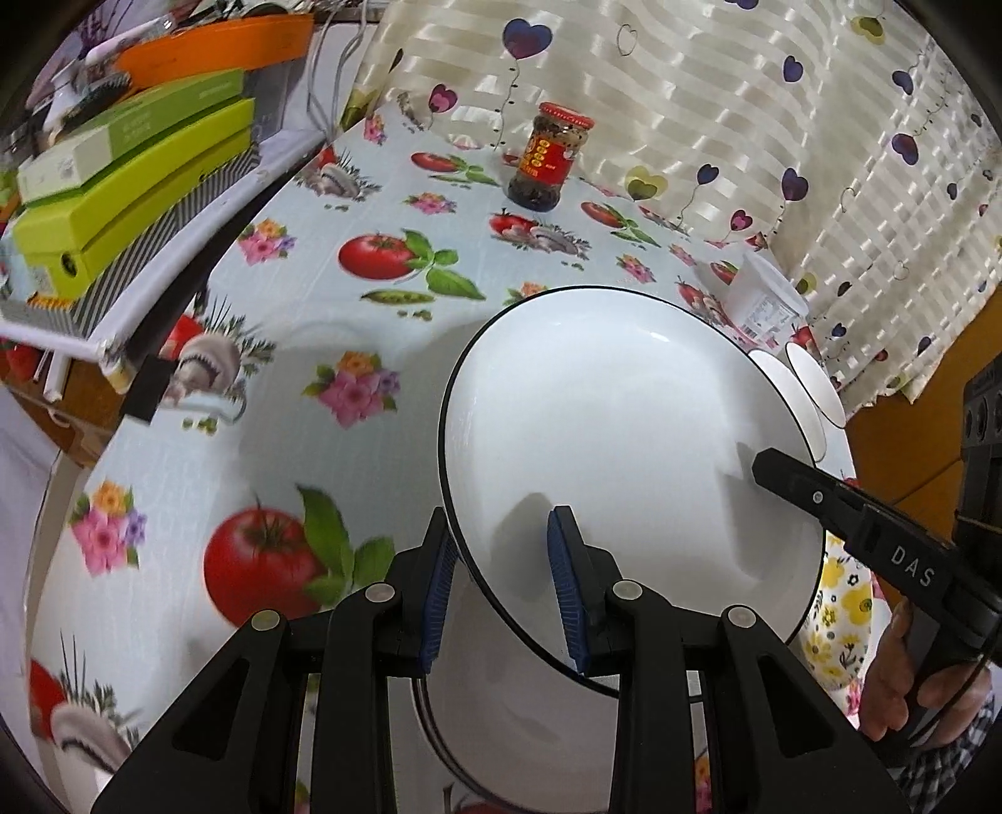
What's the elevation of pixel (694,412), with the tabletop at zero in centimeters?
Approximately 8.5 cm.
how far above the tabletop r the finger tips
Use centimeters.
Approximately 7.1 cm.
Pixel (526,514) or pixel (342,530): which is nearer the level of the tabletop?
Pixel (342,530).
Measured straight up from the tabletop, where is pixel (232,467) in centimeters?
Approximately 0.0 cm.
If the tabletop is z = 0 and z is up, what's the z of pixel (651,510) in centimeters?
Approximately 7.2 cm.
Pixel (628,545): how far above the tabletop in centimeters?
Approximately 7.1 cm.
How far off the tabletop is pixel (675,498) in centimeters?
Approximately 7.4 cm.
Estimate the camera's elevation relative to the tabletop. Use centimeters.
Approximately 19.5 cm.
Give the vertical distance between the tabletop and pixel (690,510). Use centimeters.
Approximately 7.5 cm.
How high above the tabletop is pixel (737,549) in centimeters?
Approximately 8.0 cm.
